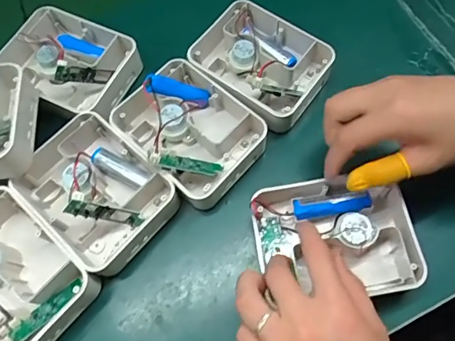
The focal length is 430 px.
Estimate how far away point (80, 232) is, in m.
0.37
